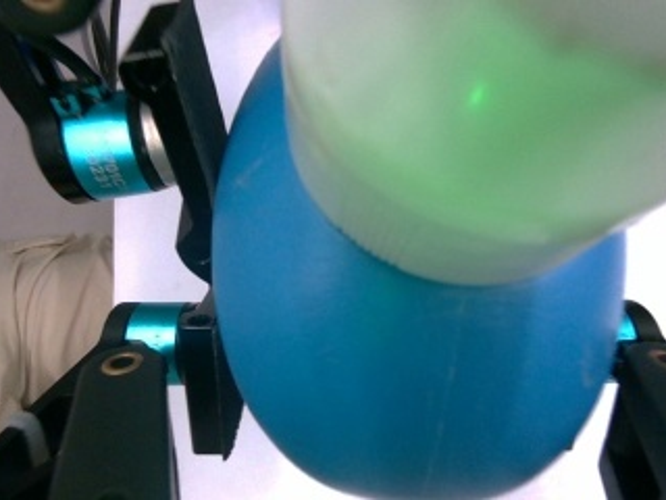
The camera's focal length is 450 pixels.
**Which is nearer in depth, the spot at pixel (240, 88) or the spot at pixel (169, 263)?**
spot at pixel (169, 263)

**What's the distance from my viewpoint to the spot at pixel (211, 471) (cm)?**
23.6

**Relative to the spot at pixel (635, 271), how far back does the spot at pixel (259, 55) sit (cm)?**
6.3

